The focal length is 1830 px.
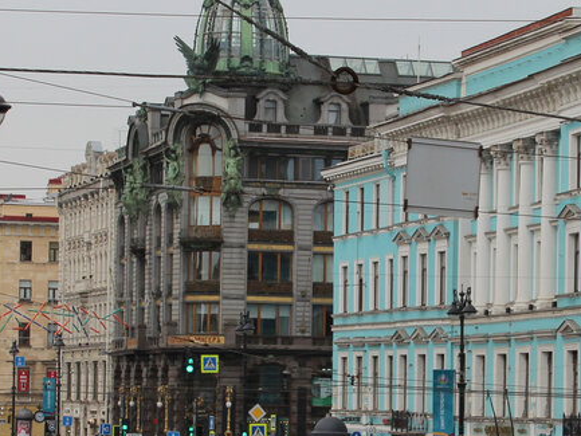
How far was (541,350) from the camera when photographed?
76.0 meters

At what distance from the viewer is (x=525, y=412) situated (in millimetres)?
77165

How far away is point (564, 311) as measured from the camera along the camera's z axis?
73659 mm

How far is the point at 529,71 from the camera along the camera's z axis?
3085 inches

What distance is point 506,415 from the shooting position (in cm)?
7833

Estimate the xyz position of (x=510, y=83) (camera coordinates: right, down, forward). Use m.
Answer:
(9.26, -5.65, 77.08)

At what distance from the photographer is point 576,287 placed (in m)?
72.8

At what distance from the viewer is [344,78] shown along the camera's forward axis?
2066 cm

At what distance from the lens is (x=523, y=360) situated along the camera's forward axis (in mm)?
77889

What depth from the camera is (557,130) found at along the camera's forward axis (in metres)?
74.1
